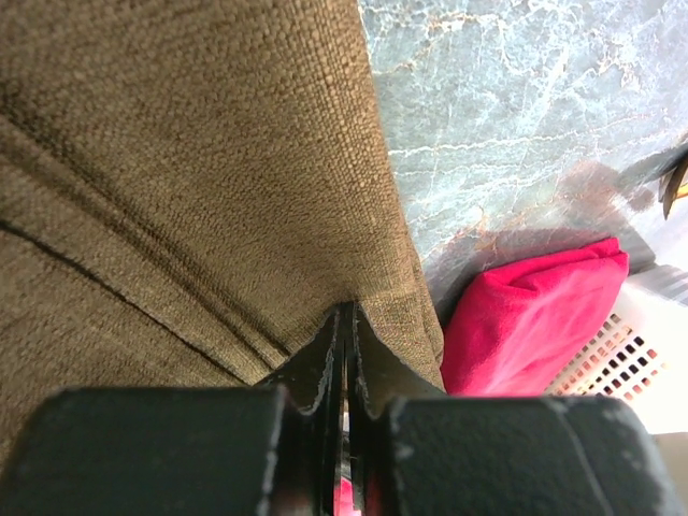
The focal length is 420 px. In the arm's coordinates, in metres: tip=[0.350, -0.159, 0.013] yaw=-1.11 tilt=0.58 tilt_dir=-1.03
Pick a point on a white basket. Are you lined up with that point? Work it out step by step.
White basket: at (631, 362)
Spot straight below the gripper: (342, 308)
Gap right in the image: about 0.261 m
Gap up in the image: about -0.214 m
Image right, in the arm's axes = (cos(yaw), sin(yaw)) = (cos(-1.11), sin(-1.11)) = (0.445, -0.896)
Image up, in the arm's axes = (-sin(yaw), cos(yaw)) = (0.896, 0.445)
Move = gap right * image right + gap up * image up = 0.261 * (0.445, -0.896) + (-0.214) * (0.896, 0.445) = (-0.076, -0.329) m
Target = tip + move = (0.350, -0.159) + (-0.076, -0.329) = (0.274, -0.488) m
Distance to move = sqrt((-0.076)^2 + (-0.329)^2) = 0.338 m
Lined up (within 0.02 m)? 0.338 >= 0.02, so no
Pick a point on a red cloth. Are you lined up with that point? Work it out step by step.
Red cloth: at (527, 314)
Spot straight below the gripper: (342, 308)
Gap right in the image: about 0.096 m
Gap up in the image: about -0.054 m
Image right, in the arm's axes = (cos(yaw), sin(yaw)) = (cos(-1.11), sin(-1.11)) = (0.445, -0.896)
Image up, in the arm's axes = (-sin(yaw), cos(yaw)) = (0.896, 0.445)
Move = gap right * image right + gap up * image up = 0.096 * (0.445, -0.896) + (-0.054) * (0.896, 0.445) = (-0.006, -0.110) m
Target = tip + move = (0.350, -0.159) + (-0.006, -0.110) = (0.344, -0.269) m
Distance to move = sqrt((-0.006)^2 + (-0.110)^2) = 0.110 m
Lined up (within 0.02 m)? 0.110 >= 0.02, so no
